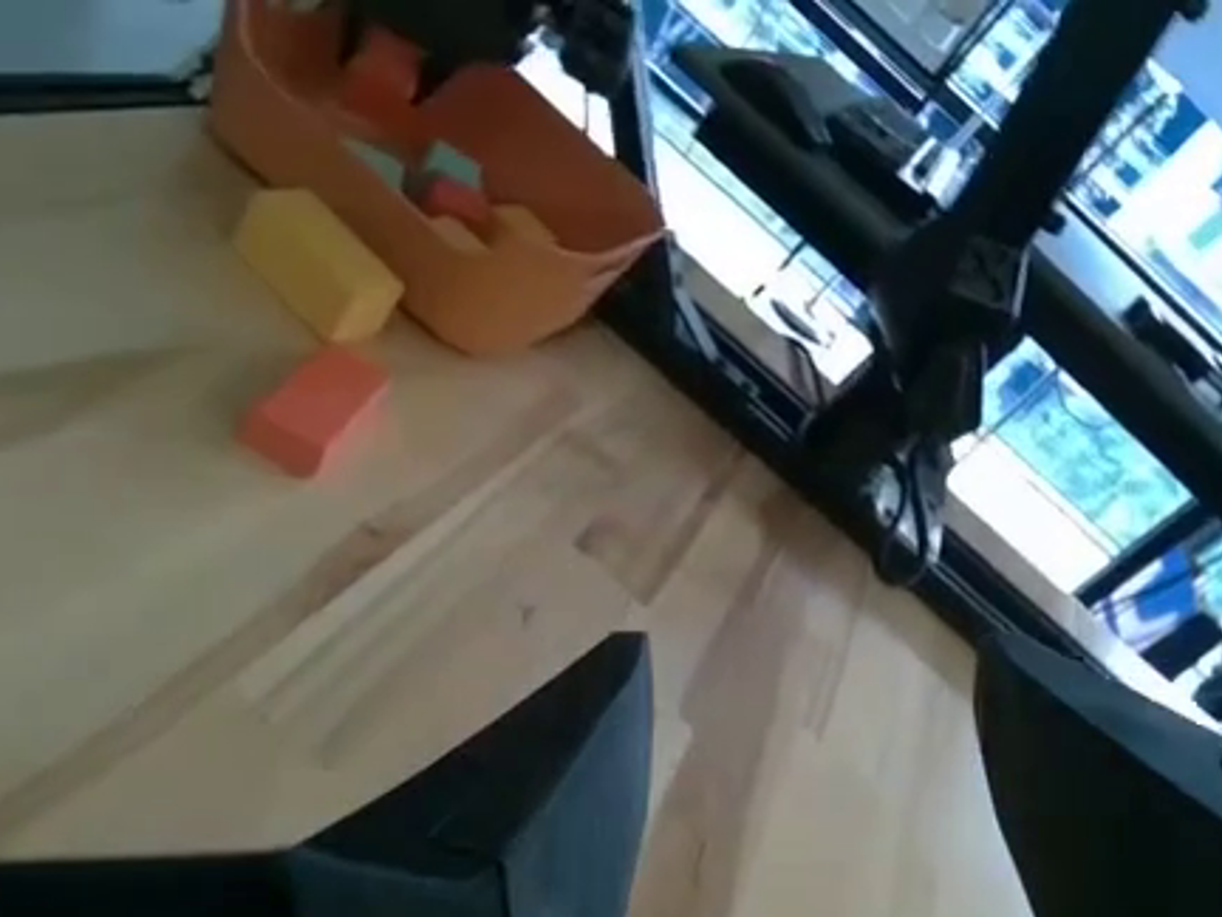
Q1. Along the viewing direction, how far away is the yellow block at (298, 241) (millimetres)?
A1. About 366 millimetres

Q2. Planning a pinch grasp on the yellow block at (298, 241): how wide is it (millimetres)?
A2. About 39 millimetres

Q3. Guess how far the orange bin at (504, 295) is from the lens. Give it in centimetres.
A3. About 41.4 centimetres

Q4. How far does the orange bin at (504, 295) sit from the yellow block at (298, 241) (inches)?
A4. About 3.4 inches

